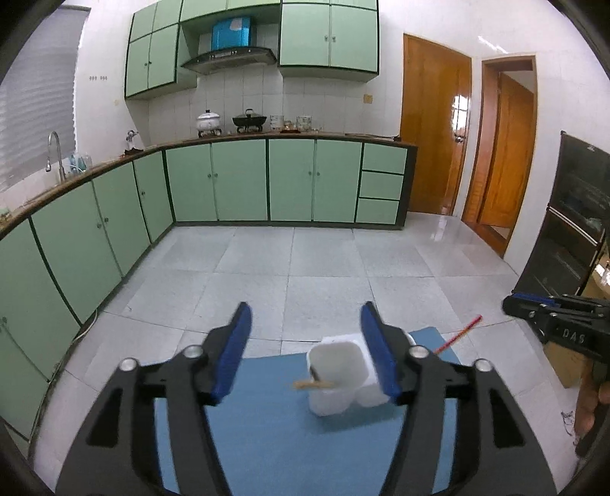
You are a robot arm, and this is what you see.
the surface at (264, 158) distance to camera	1.712 meters
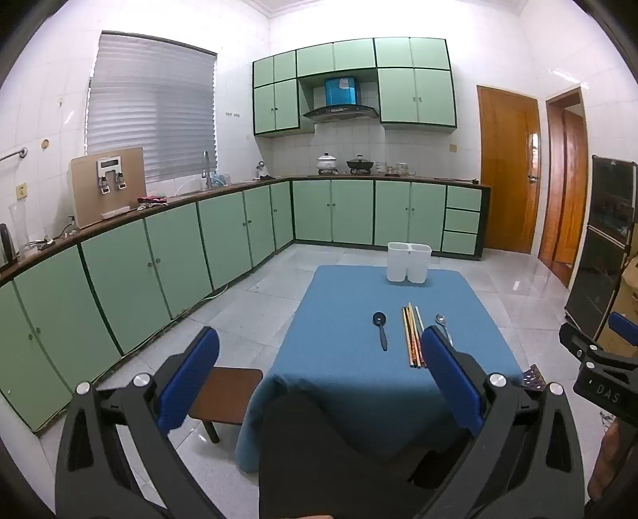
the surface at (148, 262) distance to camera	1.180 meters
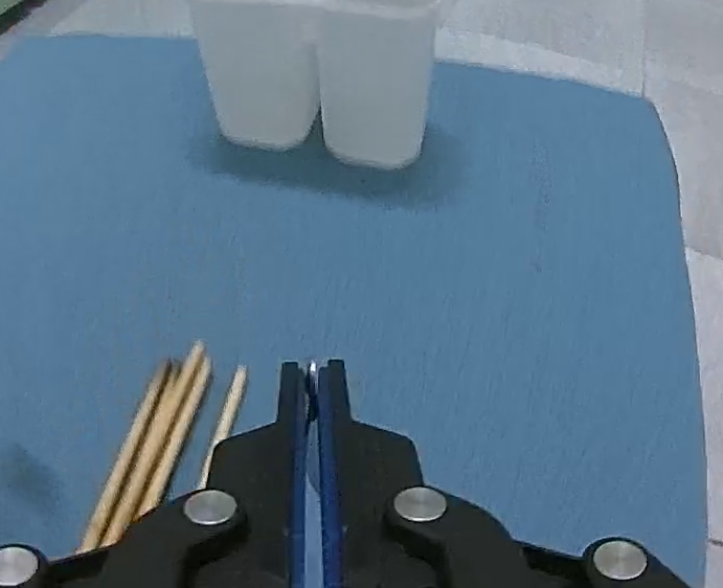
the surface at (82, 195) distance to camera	0.406 meters
